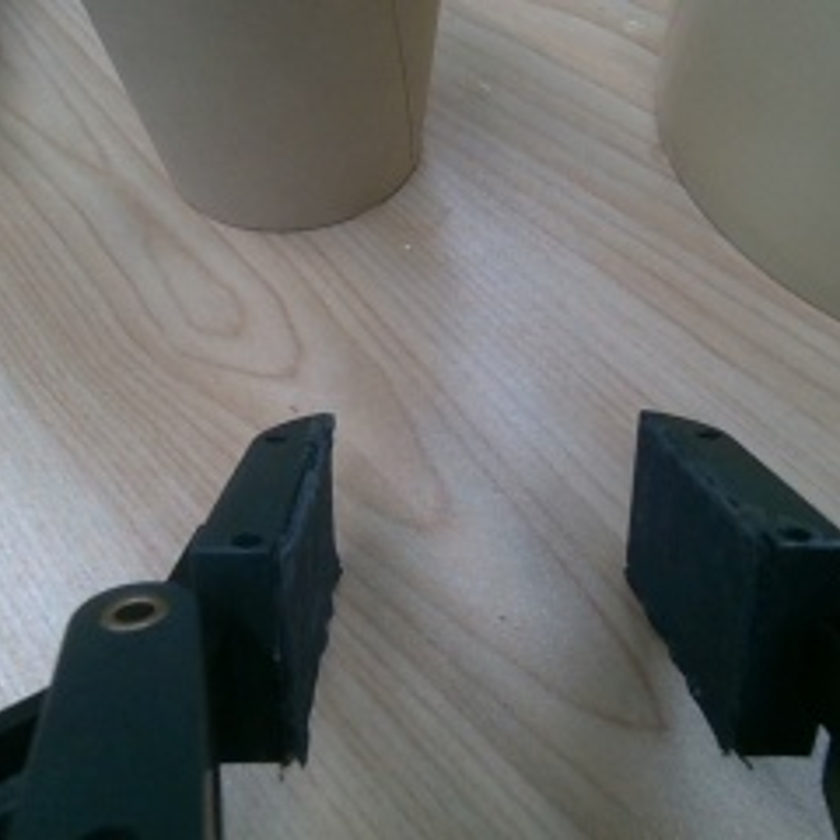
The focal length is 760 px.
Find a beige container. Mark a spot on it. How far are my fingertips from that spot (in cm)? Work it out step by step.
Where the fingertips would meet: at (478, 464), depth ≈ 11.2 cm
Beige container: at (278, 85), depth ≈ 11.7 cm
Ahead = object depth - fingertip depth = 11.7 - 11.2 = 0.5 cm
Right of the fingertips ≈ -3.0 cm
Down from the fingertips ≈ -5.8 cm
Total distance = √(ahead² + right² + down²) = √(0.5² + (-3.0)² + (-5.8)²) = 6.5 cm
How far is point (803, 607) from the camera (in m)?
0.066
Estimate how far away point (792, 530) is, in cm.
6.6
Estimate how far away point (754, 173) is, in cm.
13.2
